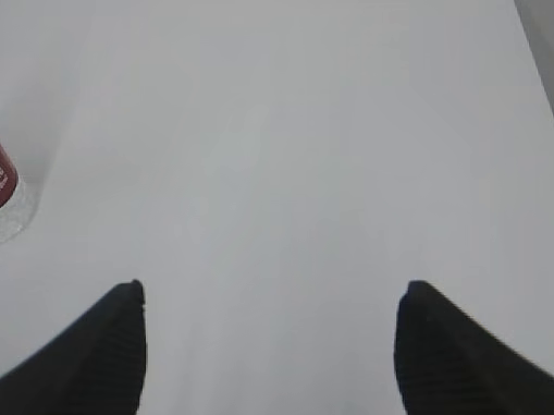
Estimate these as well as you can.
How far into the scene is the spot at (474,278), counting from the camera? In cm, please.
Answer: 36.9 cm
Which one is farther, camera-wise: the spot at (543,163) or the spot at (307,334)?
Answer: The spot at (543,163)
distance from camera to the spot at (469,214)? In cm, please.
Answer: 39.9 cm
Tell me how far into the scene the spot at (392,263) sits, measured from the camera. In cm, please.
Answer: 37.6 cm
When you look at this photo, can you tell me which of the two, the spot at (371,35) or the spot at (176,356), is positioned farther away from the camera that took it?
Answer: The spot at (371,35)
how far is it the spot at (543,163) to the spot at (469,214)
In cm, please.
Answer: 8.3 cm
